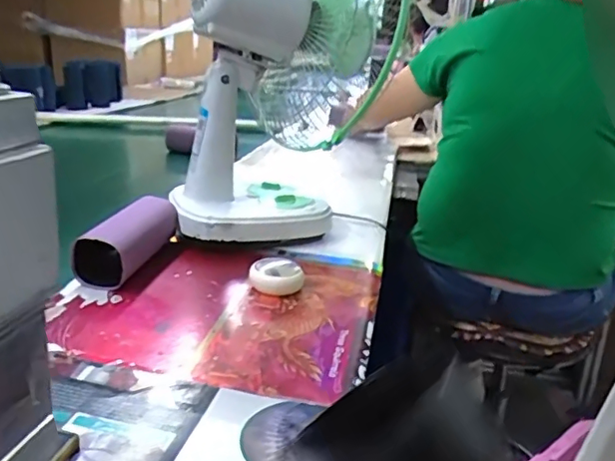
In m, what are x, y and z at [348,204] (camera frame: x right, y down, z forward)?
(0.117, -0.075, 1.588)

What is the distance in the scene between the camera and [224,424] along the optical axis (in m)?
0.437

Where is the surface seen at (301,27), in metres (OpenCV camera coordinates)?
(-0.012, -0.379, 1.046)

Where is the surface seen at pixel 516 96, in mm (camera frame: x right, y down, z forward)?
(386, -248, 1036)

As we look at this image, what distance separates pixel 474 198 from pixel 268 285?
0.558 m

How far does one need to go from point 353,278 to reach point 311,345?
0.586 feet

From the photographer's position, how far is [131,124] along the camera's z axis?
1.680 m

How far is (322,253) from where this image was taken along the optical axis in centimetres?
79.1

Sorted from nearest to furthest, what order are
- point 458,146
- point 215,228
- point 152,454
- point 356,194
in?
1. point 152,454
2. point 215,228
3. point 458,146
4. point 356,194

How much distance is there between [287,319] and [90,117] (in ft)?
4.484

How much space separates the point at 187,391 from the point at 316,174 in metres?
1.047

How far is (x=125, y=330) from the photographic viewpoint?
1.808 ft

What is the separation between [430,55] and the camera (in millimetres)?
1084

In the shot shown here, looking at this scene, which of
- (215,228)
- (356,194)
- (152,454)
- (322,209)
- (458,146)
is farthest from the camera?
(356,194)

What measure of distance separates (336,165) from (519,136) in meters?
0.549

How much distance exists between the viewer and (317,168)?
4.796 feet

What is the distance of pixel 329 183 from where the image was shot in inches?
59.44

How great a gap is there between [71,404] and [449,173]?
78.1cm

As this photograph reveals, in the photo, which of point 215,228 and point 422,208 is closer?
point 215,228

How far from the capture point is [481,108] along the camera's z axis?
39.98 inches

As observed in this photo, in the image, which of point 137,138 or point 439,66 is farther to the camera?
point 137,138

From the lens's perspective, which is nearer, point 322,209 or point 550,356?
point 322,209

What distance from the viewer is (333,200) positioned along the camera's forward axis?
1.542m
